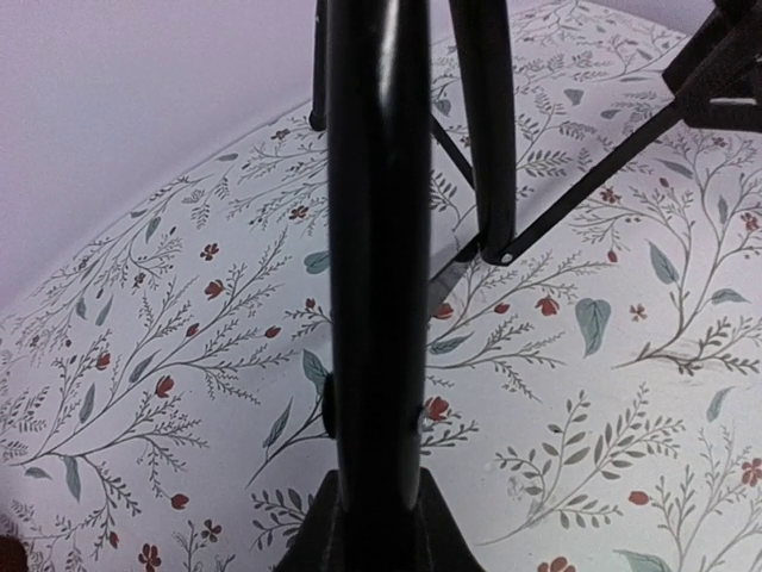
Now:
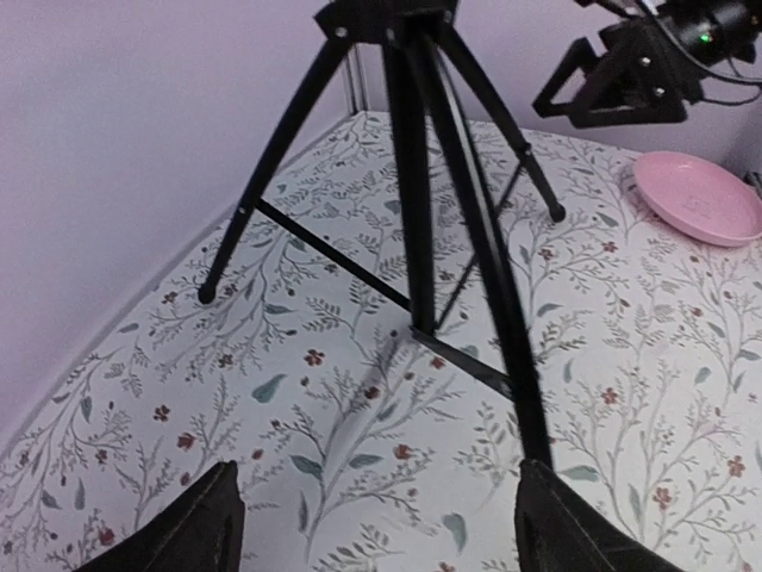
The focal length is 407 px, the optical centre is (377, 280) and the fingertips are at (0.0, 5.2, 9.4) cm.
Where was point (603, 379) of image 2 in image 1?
[755, 440]
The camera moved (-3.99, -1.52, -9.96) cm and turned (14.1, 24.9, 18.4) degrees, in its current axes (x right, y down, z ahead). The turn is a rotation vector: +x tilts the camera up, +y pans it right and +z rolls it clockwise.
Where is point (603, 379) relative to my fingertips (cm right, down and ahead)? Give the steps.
In image 1: (755, 440)
Lens distortion: too large to triangulate
Depth by eye: about 27.5 cm
Right of the camera: about 17.4 cm
Down from the camera: about 7.7 cm
From the fingertips = (right, down, depth) - fingertips = (17.4, 7.7, 27.5) - (0.0, 5.2, 9.4) = (17.4, 2.5, 18.1) cm
If I closed now, would that point be between the fingertips? no
